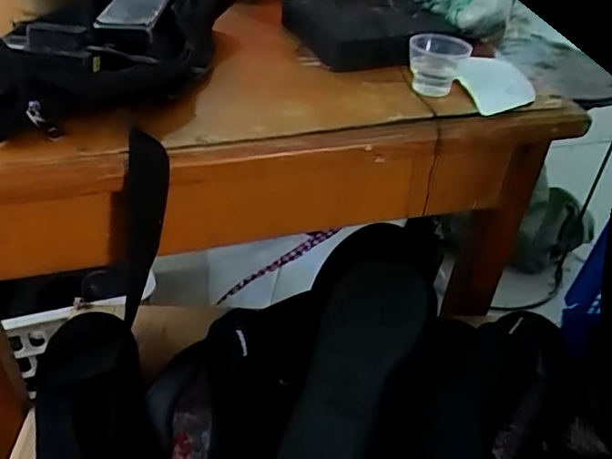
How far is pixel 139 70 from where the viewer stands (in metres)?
0.431

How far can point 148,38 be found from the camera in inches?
18.84

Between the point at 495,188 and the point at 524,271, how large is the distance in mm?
716

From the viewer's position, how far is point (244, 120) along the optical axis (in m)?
0.455

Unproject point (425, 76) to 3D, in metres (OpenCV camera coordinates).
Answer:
(0.114, -0.146, 0.533)

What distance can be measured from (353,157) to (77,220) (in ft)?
0.757

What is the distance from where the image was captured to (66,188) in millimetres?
406

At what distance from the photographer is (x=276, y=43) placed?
0.610 meters

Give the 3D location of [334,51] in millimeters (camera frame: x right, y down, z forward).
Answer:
(29, -179, 561)

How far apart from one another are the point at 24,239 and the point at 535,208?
1074 mm

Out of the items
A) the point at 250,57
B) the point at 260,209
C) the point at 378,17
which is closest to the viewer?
the point at 260,209

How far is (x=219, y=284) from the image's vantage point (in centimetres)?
112.4

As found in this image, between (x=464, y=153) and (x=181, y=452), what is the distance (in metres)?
0.364

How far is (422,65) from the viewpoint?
0.525 meters

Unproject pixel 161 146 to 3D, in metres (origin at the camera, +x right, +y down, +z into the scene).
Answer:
(-0.110, -0.063, 0.425)

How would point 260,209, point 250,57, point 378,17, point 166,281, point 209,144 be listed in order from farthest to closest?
point 166,281, point 378,17, point 250,57, point 260,209, point 209,144

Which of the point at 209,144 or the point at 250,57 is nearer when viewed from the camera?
the point at 209,144

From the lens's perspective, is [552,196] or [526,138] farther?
[552,196]

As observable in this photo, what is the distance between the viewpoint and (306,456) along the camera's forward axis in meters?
0.395

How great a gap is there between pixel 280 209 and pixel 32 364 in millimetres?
456

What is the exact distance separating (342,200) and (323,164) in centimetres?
5.1

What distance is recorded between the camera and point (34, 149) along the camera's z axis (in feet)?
1.331
